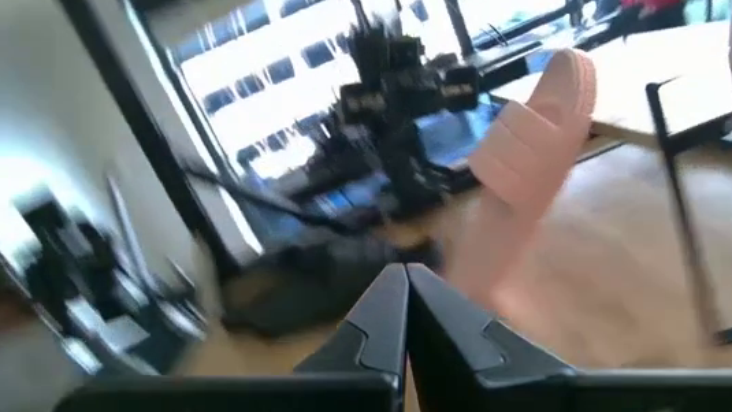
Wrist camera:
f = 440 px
**Measure the surface at (717, 51) to the surface at (427, 195), straight line. In cm, please. Answer in a sentence.**
From the surface at (717, 51) to the surface at (427, 195) it is 45.3 centimetres.

**Distance of the surface at (422, 345) from the lens? In cm, please. Answer in a sentence.**
The camera is separated from the surface at (422, 345) by 8.3 centimetres.

**Q: distance between the surface at (511, 111) and the surface at (252, 8)? In cm, please. Reply in plain English.**
Straight-line distance, the surface at (511, 111) to the surface at (252, 8): 344.7 centimetres.

**I want to know how far the surface at (427, 195) is from the camera. In cm, please. Answer in a sentence.**
The photo places the surface at (427, 195) at a depth of 76.0 centimetres.

**Which object has the greater depth, the surface at (252, 8) or the surface at (684, 274)? Answer in a sentence.**
In terms of distance to the camera, between the surface at (252, 8) and the surface at (684, 274) the larger belongs to the surface at (252, 8).

**What's the as-the-crow-flies distance from the surface at (422, 345) to the surface at (684, 274)? In cm, please. Answer in a sentence.**
The surface at (422, 345) and the surface at (684, 274) are 36.4 centimetres apart.

